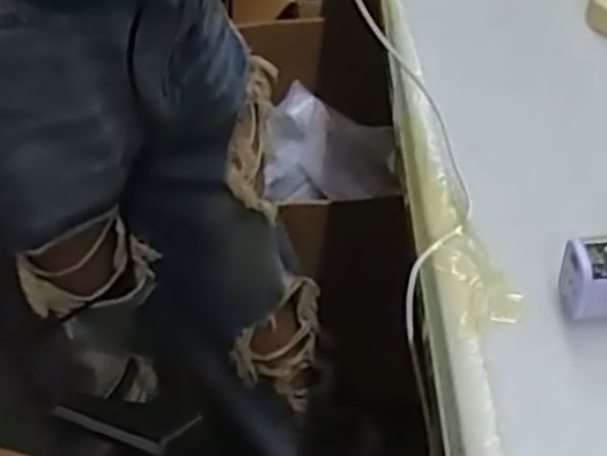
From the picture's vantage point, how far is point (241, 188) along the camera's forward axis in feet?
2.397

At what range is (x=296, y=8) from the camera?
50.31 inches

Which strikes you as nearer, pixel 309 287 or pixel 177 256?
pixel 177 256

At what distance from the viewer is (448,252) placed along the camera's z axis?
0.412m

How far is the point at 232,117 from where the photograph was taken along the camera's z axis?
703 mm

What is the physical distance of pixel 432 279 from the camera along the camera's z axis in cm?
40.4

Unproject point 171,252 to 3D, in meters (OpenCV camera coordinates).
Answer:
(-0.124, 0.025, 0.771)

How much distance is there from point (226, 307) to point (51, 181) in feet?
1.037

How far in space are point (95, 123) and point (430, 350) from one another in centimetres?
30.1

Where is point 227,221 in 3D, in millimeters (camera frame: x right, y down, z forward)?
(-70, -5, 756)

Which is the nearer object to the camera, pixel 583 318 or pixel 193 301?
pixel 583 318

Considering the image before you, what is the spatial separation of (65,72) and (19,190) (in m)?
0.083

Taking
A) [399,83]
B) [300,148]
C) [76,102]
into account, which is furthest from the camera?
[300,148]

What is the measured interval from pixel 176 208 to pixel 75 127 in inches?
7.75

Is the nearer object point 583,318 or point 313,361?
point 583,318

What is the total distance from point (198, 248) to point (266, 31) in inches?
24.16

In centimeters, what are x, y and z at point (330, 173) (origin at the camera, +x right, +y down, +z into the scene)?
(3.9, -7.6, 109.9)

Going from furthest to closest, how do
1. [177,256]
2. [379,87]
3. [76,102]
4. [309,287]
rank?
[379,87] > [309,287] > [177,256] > [76,102]

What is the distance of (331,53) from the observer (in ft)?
5.089

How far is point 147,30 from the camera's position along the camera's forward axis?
55.1 cm

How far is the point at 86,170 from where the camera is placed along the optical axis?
57.0 centimetres

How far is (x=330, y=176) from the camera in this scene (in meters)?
1.100

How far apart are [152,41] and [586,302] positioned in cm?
35.2
